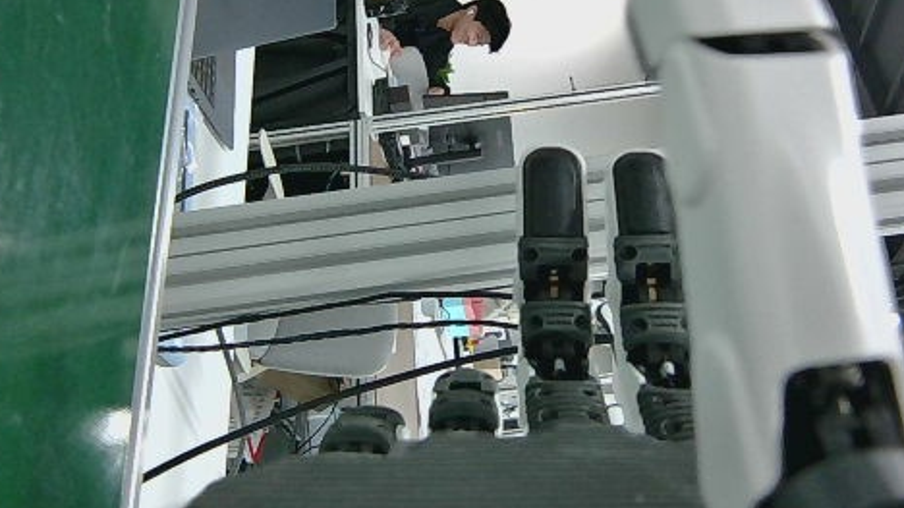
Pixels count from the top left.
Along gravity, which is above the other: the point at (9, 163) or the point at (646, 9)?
The point at (646, 9)

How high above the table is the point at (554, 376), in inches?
Roughly 5.4 inches

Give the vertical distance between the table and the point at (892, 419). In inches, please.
Roughly 6.3 inches

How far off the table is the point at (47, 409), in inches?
Roughly 0.0 inches

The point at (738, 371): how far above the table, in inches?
Roughly 5.8 inches

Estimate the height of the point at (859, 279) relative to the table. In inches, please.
Roughly 6.3 inches

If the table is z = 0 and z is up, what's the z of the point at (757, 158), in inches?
Roughly 6.0 inches

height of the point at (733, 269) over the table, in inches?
Roughly 5.8 inches

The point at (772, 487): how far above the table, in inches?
Roughly 5.8 inches

